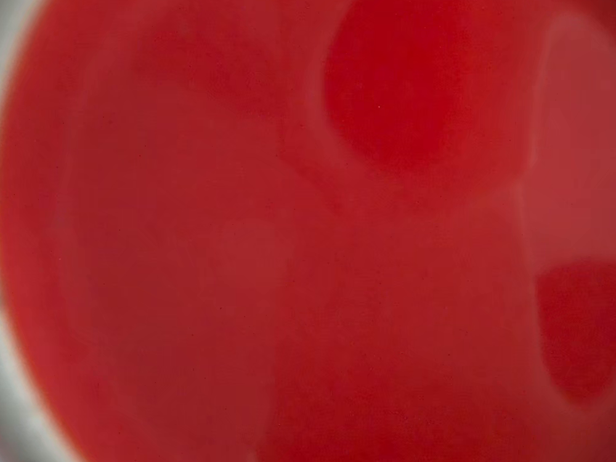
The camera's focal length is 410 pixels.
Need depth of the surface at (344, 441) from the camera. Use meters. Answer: 0.058 m, roughly.
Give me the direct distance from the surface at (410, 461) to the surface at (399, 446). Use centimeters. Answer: It comes to 0.4 cm.
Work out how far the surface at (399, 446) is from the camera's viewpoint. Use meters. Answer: I'd estimate 0.078 m.
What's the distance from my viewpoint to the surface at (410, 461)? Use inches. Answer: I'd estimate 2.9 in.
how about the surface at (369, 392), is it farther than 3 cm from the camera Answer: Yes
